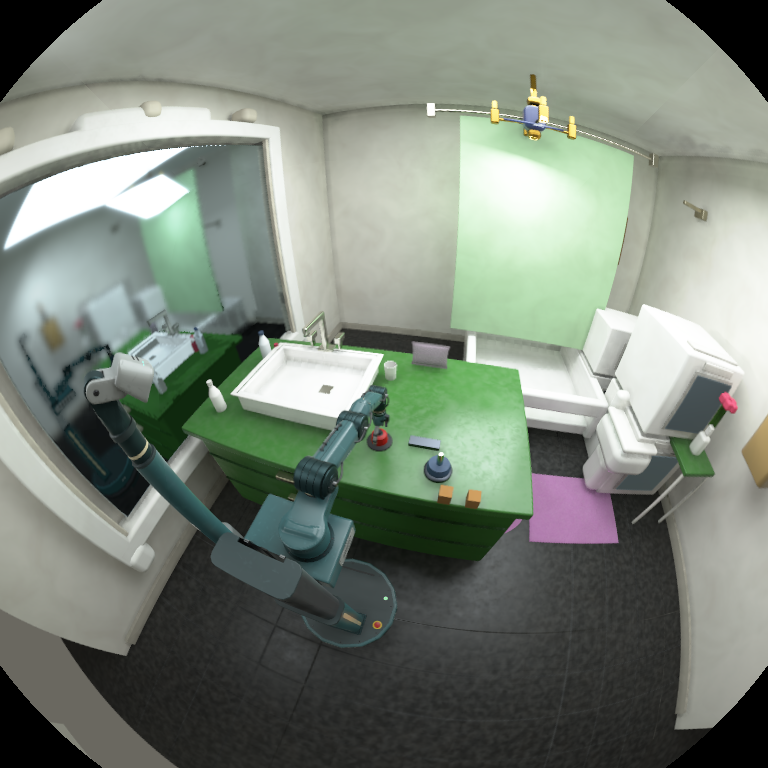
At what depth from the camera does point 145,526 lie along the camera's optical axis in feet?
3.655

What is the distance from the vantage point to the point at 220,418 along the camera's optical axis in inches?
55.30

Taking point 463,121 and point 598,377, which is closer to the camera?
point 463,121

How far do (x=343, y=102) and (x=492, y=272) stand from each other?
90.71 inches

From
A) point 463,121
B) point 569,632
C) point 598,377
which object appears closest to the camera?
point 569,632

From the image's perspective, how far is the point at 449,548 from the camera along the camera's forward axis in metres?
1.428

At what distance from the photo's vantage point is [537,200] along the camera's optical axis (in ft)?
5.699

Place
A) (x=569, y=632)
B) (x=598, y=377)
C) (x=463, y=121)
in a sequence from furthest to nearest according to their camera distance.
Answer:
(x=598, y=377), (x=463, y=121), (x=569, y=632)

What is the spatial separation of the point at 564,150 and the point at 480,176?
30.25 inches

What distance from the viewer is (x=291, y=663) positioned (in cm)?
102.4

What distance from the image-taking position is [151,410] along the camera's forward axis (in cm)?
125.4

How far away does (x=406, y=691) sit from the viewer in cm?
90.8

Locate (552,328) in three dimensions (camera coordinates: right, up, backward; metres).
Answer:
(1.603, 0.528, -2.374)

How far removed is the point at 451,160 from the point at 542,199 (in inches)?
46.18

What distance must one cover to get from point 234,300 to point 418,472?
169.7cm

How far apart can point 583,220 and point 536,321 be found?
3.458 ft

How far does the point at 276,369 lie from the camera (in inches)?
66.58

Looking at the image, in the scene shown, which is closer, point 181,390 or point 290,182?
point 181,390

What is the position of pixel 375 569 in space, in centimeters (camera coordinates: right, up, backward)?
(-4.7, -101.5, -134.5)

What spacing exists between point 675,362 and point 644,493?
1356 millimetres

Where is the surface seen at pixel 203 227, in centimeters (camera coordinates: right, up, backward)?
(-112.7, 97.8, -135.8)

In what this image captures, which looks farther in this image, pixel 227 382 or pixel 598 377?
pixel 598 377

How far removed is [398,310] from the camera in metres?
3.610
